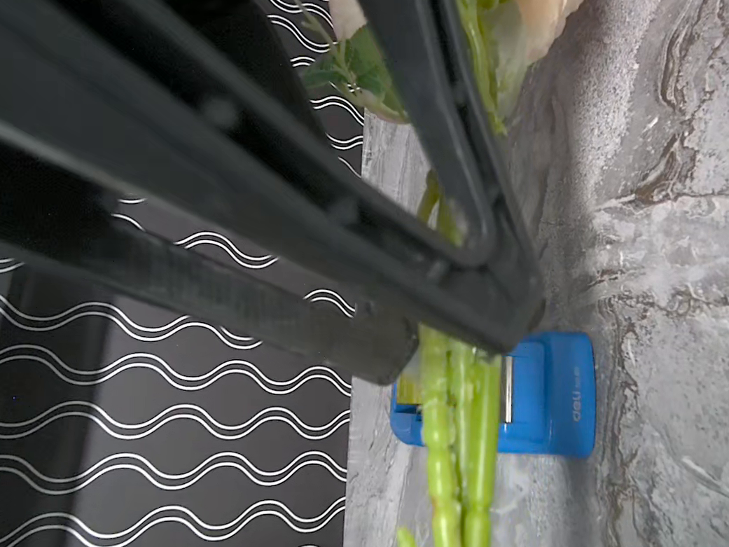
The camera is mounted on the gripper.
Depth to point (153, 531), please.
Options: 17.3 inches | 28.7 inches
17.3 inches
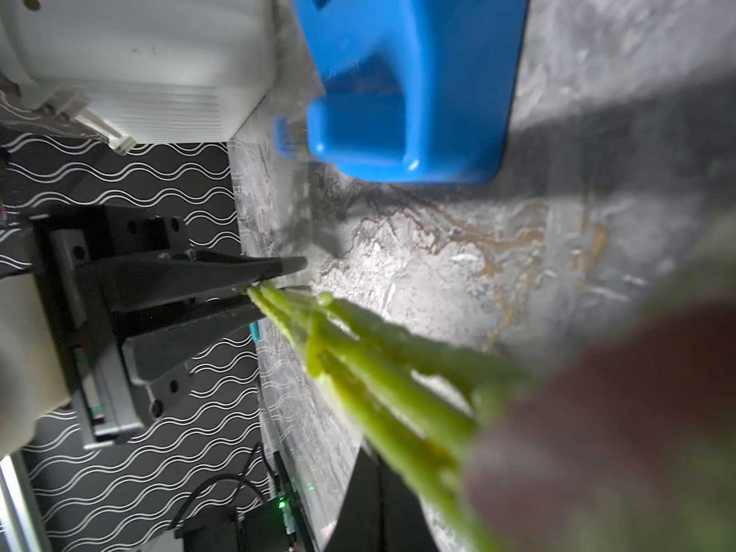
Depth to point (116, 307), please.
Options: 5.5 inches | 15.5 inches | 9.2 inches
5.5 inches
